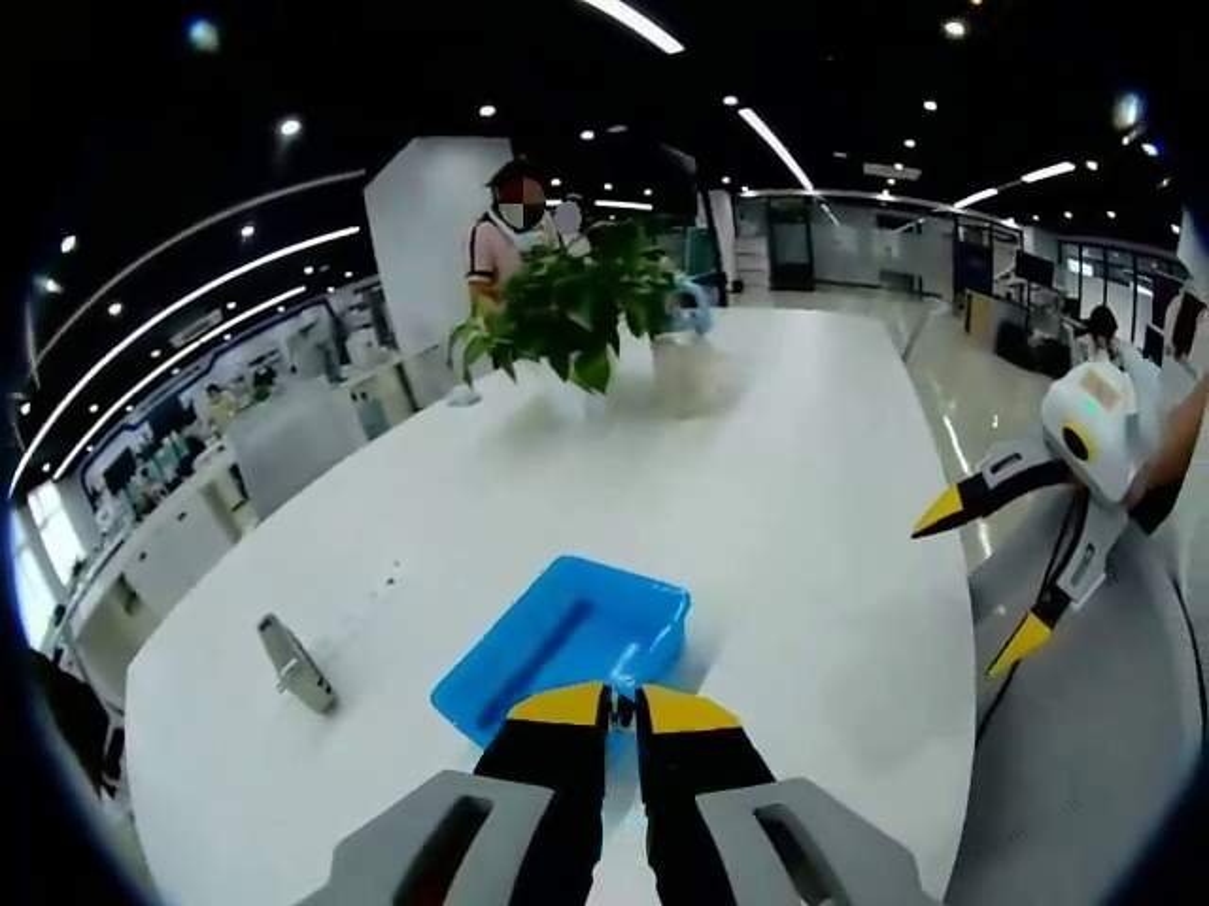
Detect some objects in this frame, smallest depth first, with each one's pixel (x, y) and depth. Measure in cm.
- blue plastic tray: [582, 620]; 33.2 cm
- green potted plant: [565, 310]; 52.2 cm
- white partition panel: [422, 210]; 231.3 cm

